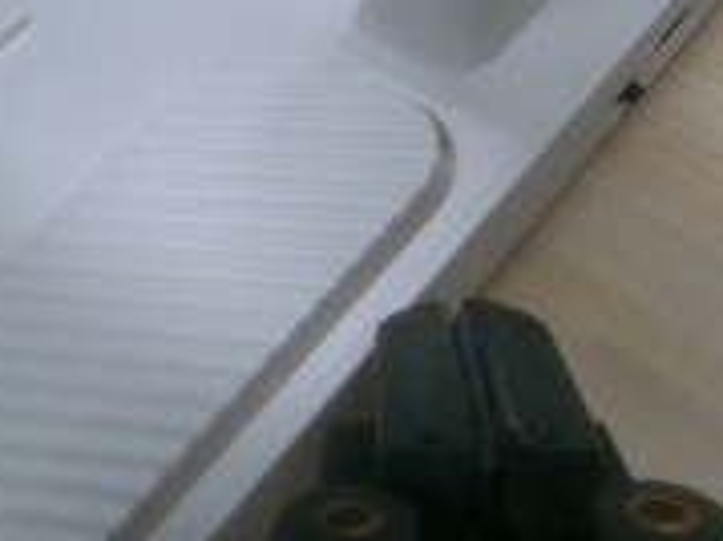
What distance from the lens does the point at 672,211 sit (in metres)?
0.124

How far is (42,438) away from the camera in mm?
98

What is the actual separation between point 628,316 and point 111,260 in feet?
0.222

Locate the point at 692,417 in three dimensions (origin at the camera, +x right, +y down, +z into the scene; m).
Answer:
(0.042, 0.019, 0.109)

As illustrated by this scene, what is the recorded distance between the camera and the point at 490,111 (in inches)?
4.52

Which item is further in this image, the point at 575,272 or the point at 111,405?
the point at 575,272

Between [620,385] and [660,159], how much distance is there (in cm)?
3.6

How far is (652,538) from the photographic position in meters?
0.064

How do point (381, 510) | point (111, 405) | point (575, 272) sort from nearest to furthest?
point (381, 510) → point (111, 405) → point (575, 272)

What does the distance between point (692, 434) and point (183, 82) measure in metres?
0.085

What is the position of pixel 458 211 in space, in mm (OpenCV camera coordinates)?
(12, -7, 109)

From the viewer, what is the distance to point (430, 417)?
0.074 m

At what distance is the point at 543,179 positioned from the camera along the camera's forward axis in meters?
0.115

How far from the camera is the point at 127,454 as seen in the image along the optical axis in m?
0.096

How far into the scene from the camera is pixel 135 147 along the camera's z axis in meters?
0.117

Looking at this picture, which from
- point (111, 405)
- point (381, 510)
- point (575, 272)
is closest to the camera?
point (381, 510)

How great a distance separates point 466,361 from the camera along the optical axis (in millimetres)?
87

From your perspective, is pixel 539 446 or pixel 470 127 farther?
pixel 470 127

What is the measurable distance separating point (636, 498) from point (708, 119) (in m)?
0.080

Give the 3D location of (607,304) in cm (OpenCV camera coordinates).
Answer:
(3.3, 0.5, 11.9)
